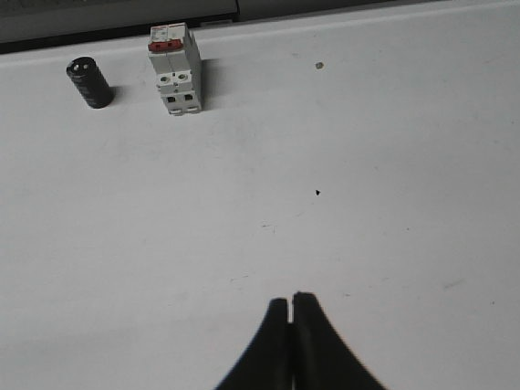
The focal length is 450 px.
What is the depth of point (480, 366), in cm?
32.4
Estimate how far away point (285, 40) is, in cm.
52.4
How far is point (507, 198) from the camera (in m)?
0.394
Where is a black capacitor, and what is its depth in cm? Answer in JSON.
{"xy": [84, 72], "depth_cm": 45.3}
